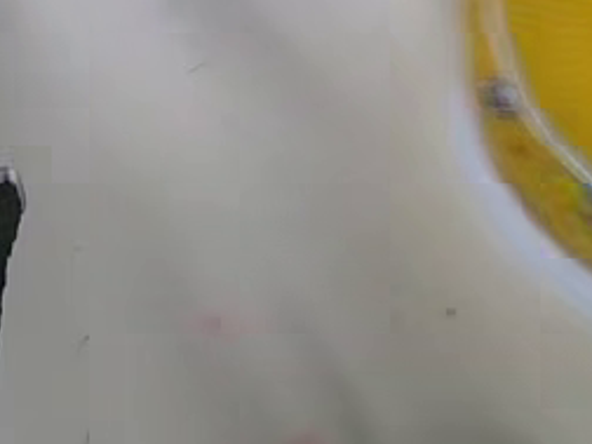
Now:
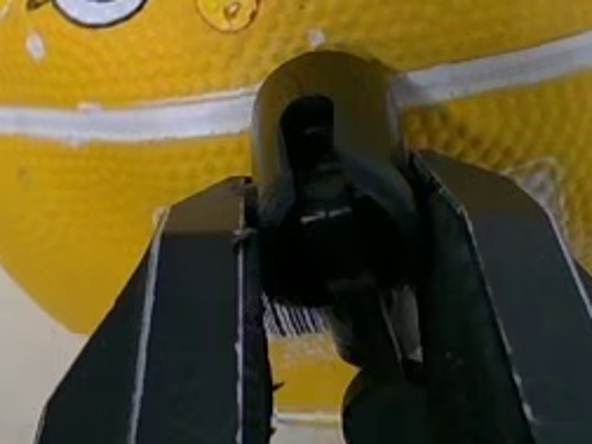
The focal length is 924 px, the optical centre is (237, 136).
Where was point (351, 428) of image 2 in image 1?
on the gripper
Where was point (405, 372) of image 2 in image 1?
on the gripper
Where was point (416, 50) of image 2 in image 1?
out of view
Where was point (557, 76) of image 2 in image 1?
out of view
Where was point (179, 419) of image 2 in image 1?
on the gripper
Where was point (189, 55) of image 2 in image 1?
out of view
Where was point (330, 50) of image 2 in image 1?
out of view
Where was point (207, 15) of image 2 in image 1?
out of view
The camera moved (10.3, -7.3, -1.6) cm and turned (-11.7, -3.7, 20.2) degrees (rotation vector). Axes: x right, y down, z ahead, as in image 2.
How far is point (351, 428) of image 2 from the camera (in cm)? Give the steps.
Match in image 1: it moves with the camera, so can't triangulate
Depth by eye ~ 9.2 cm
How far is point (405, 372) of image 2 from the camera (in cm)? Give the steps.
Match in image 1: it moves with the camera, so can't triangulate
Depth by eye ~ 9.1 cm
